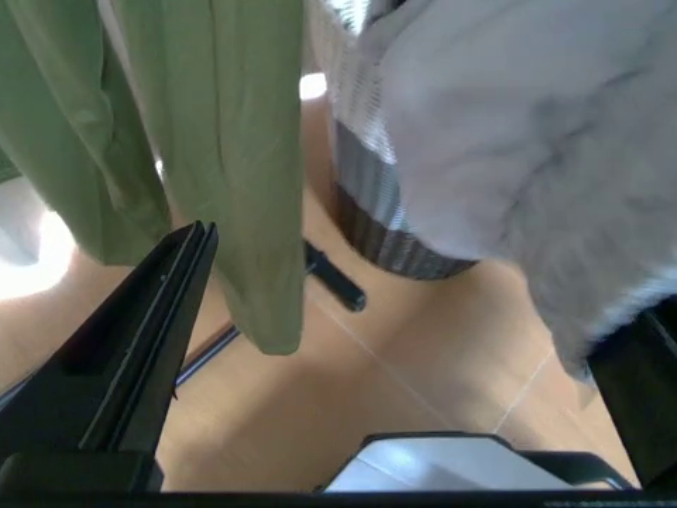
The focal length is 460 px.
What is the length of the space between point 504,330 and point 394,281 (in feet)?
0.750

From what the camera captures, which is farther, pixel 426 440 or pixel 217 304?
pixel 217 304

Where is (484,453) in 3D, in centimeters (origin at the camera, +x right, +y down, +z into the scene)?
(16.7, 22.8, 51.8)

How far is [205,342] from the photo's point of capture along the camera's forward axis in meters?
0.753

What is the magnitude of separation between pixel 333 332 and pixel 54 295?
45.8 centimetres

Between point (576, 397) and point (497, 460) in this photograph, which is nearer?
point (497, 460)

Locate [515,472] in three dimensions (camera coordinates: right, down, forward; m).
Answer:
(0.202, 0.248, 0.514)

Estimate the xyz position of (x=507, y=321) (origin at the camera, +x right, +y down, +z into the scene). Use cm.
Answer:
(32.5, 12.9, 87.7)

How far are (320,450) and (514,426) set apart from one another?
332mm

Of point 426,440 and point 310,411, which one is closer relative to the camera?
point 426,440

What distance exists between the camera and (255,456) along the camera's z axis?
2.314 feet

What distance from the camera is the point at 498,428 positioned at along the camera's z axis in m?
0.770

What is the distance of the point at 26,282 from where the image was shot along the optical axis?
2.355 feet

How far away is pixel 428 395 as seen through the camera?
31.34 inches

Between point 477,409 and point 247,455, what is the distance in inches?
15.44

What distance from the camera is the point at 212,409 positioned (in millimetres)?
718

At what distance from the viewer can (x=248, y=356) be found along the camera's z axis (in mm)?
783

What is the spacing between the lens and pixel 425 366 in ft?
2.700

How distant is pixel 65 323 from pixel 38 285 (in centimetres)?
7.8

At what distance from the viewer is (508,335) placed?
2.827 ft

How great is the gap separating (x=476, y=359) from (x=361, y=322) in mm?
220
